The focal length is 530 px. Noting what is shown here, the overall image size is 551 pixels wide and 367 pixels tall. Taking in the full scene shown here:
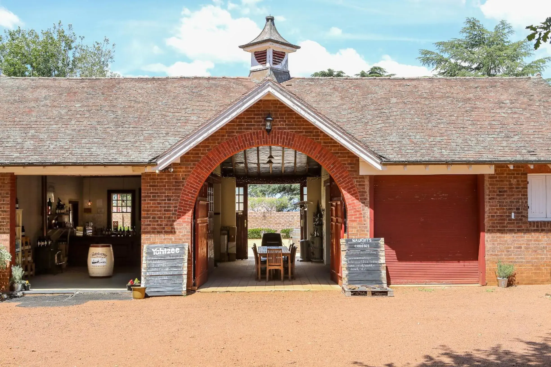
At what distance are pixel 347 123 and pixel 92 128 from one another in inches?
236

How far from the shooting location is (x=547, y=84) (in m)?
14.8

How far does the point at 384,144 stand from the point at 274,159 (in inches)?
187

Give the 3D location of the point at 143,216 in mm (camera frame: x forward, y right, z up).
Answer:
(11406, -2863, -727)

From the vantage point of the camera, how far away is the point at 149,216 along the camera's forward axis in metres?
11.4

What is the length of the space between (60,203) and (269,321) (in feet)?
35.1

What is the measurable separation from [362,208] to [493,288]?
3.37 m

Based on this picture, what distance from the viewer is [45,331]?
8.09m

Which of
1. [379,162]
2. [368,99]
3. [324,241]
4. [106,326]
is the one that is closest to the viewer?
[106,326]

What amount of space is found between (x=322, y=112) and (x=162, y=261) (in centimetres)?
524

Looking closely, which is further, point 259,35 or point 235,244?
point 235,244

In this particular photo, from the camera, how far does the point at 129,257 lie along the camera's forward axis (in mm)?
16734

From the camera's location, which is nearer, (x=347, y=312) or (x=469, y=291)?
(x=347, y=312)

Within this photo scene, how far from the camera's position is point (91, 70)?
120ft

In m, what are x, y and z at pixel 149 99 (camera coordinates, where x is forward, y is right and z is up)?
(13.90, -3.32, 2.21)

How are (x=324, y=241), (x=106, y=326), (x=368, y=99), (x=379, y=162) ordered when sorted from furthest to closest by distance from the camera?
1. (x=324, y=241)
2. (x=368, y=99)
3. (x=379, y=162)
4. (x=106, y=326)

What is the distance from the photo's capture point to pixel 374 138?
39.0 feet

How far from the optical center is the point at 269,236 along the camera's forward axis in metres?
17.7

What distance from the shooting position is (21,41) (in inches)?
1310

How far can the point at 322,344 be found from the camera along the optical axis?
23.5ft

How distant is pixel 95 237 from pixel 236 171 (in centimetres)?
502

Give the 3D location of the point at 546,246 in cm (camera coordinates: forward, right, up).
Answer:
(1178, 606, -142)

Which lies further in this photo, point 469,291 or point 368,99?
point 368,99
